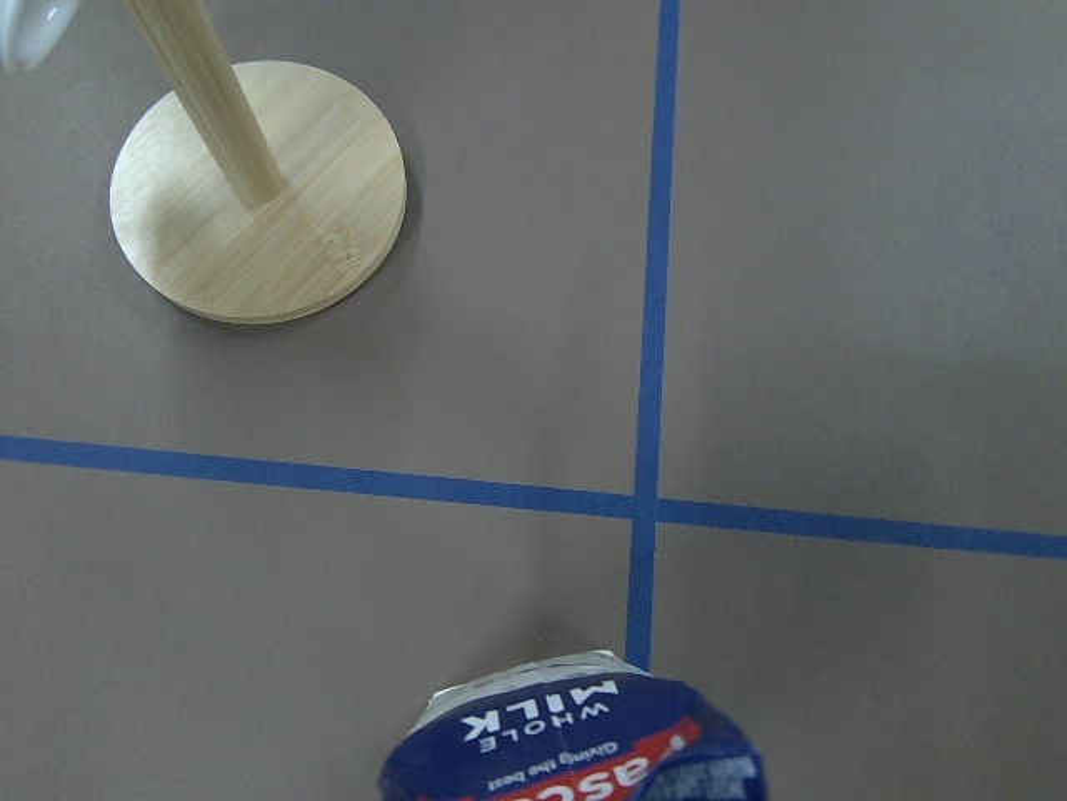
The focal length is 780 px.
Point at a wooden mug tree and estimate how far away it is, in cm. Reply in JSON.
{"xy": [260, 187], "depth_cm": 32.9}
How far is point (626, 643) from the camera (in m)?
0.311
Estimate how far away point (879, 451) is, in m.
0.336
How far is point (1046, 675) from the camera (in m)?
0.315
